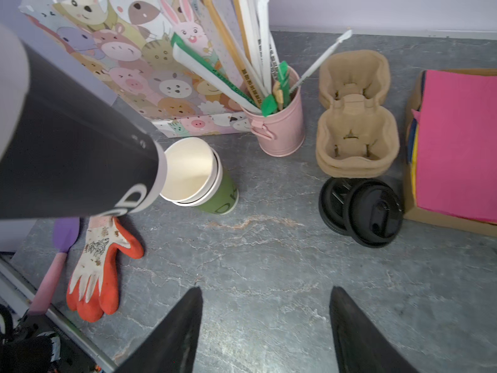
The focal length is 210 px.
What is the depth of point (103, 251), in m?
0.39
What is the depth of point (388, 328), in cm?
26.9
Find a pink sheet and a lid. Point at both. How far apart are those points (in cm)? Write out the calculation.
Pink sheet: at (488, 145), depth ~ 26.8 cm
Lid: at (372, 209), depth ~ 28.2 cm
Offset across the image ~ 16.2 cm
Depth offset = 28.2 - 26.8 = 1.4 cm
Distance = sqrt(offset across the image**2 + depth offset**2) = sqrt(16.2**2 + 1.4**2) = 16.3 cm
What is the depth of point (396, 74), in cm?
39.8
